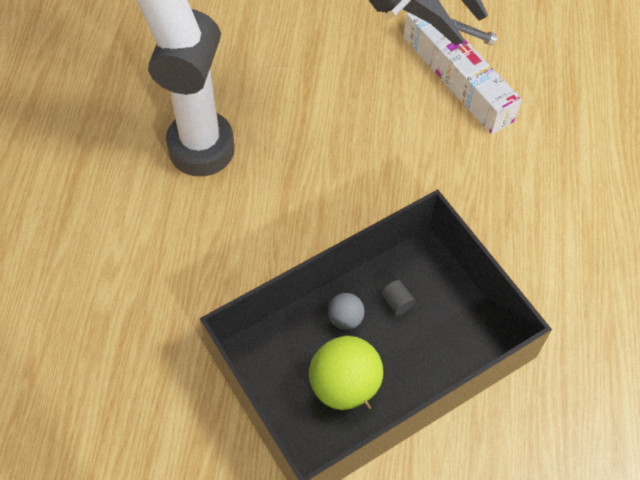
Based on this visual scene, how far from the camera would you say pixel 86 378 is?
98.4 centimetres

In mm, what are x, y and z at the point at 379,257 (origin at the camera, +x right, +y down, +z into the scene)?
(68, 20, 1058)

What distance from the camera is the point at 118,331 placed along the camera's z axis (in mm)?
1012

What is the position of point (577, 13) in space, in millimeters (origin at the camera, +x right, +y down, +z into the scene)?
(351, -309, 1253)

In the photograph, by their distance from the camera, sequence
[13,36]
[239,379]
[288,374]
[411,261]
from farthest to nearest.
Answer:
1. [13,36]
2. [411,261]
3. [288,374]
4. [239,379]

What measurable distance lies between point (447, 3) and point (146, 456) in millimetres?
723

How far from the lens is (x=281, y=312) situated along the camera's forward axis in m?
1.022

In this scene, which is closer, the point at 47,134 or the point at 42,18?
the point at 47,134

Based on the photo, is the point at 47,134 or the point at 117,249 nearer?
the point at 117,249

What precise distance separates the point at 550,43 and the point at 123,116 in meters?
0.569

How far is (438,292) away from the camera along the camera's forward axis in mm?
1037

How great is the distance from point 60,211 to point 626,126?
2.314ft

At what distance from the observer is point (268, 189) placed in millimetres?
1106

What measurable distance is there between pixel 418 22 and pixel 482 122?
15.5 centimetres

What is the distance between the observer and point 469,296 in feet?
3.396

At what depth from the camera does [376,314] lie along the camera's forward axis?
1.023m

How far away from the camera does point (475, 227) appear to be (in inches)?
42.65
